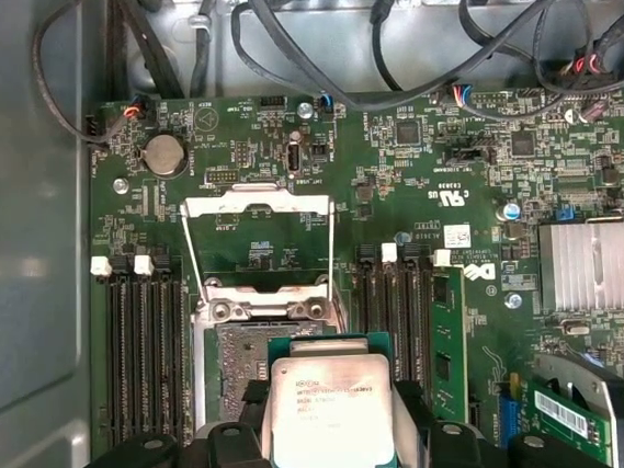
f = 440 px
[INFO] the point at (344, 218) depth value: 218 millimetres.
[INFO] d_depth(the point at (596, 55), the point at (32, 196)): 34 millimetres.
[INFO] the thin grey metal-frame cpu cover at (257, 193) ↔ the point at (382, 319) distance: 87 millimetres.
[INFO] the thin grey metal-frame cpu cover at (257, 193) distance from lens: 215 millimetres.
